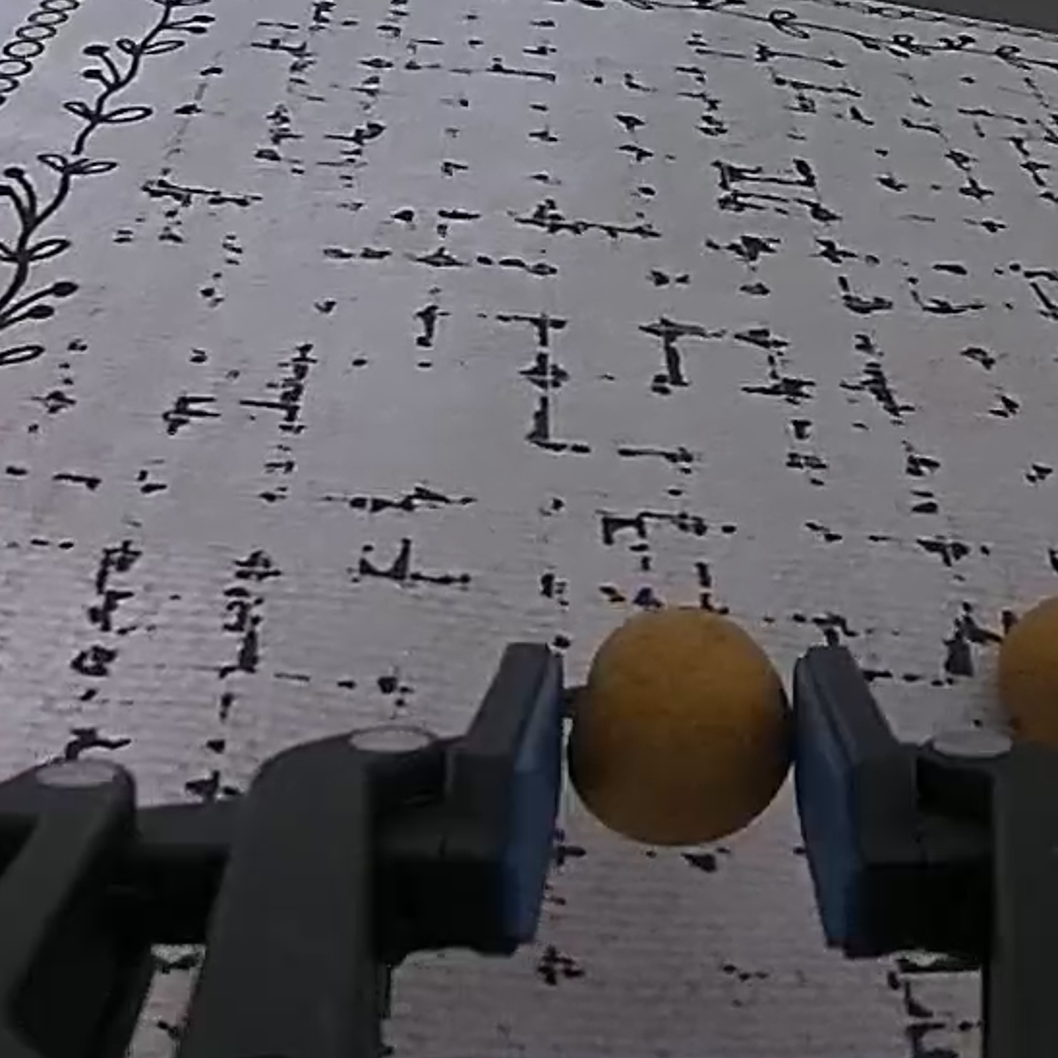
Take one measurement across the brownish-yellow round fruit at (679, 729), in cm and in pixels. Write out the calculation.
Physical span: about 2.3 cm
Opposite edges: (679, 610), (679, 846)
Apparent span = 846 - 610 = 236 px
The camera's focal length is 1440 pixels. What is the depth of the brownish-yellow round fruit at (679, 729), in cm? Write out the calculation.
Depth = focal length * physical span / apparent span = 1440 * 2.3 / 236 = 14.0 cm
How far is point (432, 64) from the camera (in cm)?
37.0
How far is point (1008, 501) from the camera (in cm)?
25.0
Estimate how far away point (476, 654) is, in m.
0.199
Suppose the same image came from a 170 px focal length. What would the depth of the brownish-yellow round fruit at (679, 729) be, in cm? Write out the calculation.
Depth = focal length * physical span / apparent span = 170 * 2.3 / 236 = 1.7 cm
